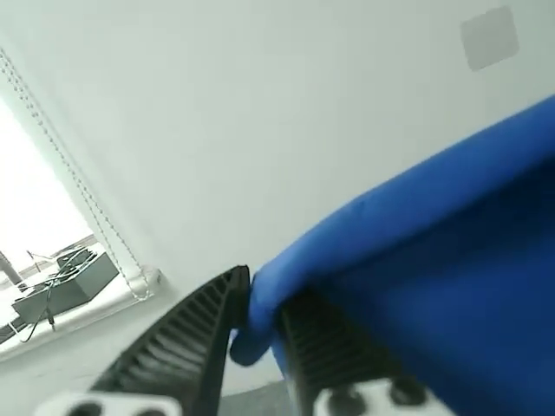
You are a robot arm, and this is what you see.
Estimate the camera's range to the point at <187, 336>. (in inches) about 3.8 in
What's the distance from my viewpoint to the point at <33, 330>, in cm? about 58.9 cm
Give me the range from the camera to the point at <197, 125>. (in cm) about 50.0 cm
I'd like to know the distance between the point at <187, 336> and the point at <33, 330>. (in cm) about 62.0 cm
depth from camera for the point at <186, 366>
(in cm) about 8.6 cm
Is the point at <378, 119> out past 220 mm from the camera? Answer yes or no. yes
